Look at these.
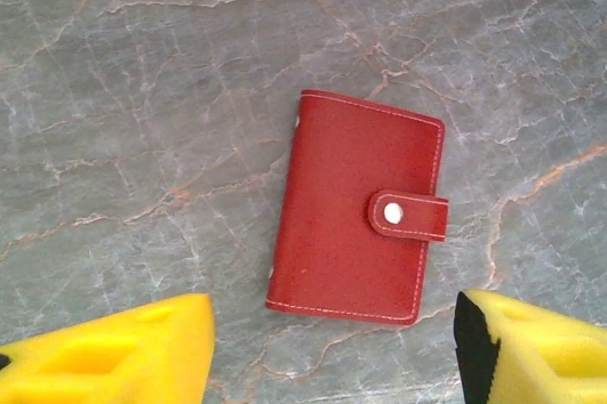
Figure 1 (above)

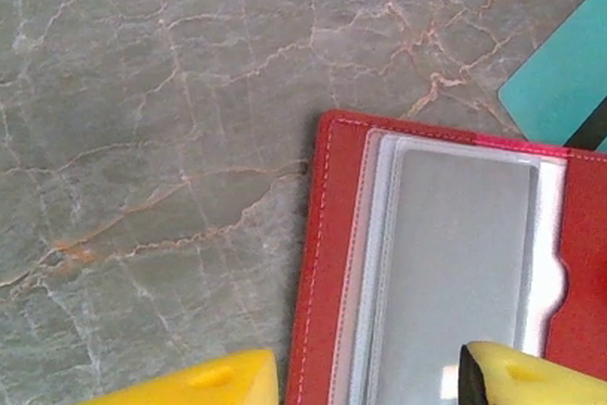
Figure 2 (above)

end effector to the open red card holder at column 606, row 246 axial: 12.1 cm.
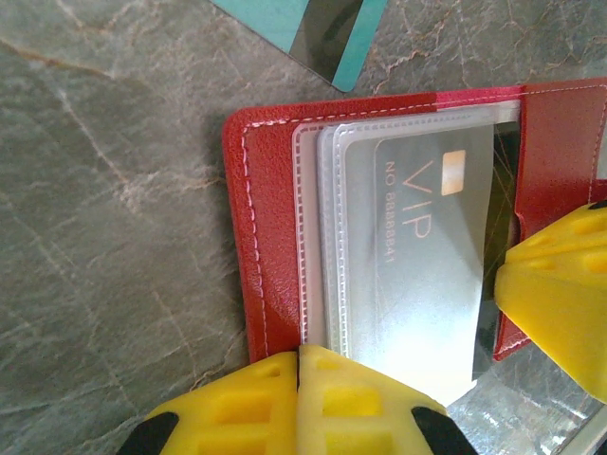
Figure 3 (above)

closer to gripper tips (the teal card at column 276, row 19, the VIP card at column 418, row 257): The VIP card.
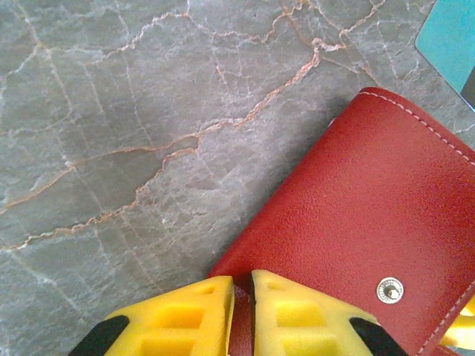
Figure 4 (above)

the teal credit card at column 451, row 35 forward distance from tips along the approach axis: 7.0 cm.
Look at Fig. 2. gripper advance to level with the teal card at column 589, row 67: 15.4 cm.
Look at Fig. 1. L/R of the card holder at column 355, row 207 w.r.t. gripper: Right.
